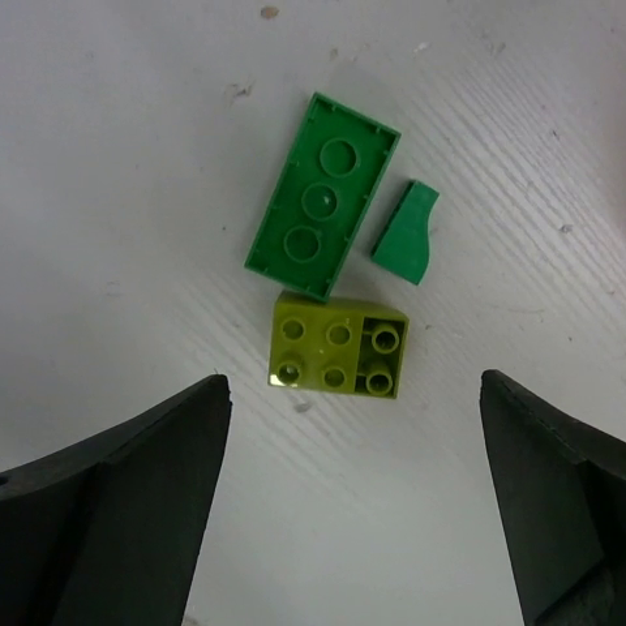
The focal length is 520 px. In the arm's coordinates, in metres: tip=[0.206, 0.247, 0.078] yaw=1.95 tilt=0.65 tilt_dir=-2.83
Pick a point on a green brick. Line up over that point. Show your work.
Green brick: at (342, 346)
Spot straight below the gripper: (353, 349)
Error right in the image ≈ -0.004 m
Error up in the image ≈ 0.003 m
Image right, in the arm's axes = (cos(yaw), sin(yaw)) = (cos(1.95), sin(1.95)) = (-0.370, 0.929)
Image up, in the arm's axes = (-sin(yaw), cos(yaw)) = (-0.929, -0.370)
Move = error right × image right + error up × image up = -0.004 × (-0.370, 0.929) + 0.003 × (-0.929, -0.370) = (-0.001, -0.005) m
New position = tip + move = (0.206, 0.247) + (-0.001, -0.005) = (0.205, 0.242) m
Distance to move = √((-0.001)² + (-0.005)²) = 0.005 m
Already lined up (within 0.02 m)? 0.005 < 0.02, so yes
